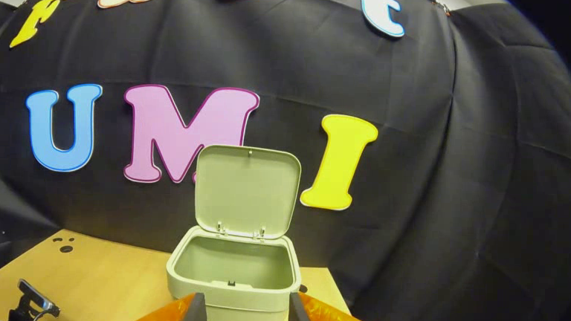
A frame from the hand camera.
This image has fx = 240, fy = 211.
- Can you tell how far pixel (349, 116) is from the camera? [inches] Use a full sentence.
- From the viewpoint of this photo, pixel (349, 116) is 23.3 in away.
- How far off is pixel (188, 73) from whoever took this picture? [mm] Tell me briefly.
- The distance from the camera to pixel (188, 73) is 514 mm.
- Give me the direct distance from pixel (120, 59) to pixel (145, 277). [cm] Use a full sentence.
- The actual distance between pixel (120, 59) and pixel (145, 277) is close to 71.2 cm.
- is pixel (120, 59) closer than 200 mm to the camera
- No
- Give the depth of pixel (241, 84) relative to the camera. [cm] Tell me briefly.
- Pixel (241, 84) lies at roughly 54.1 cm from the camera.
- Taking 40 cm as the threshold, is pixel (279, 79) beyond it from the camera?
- Yes
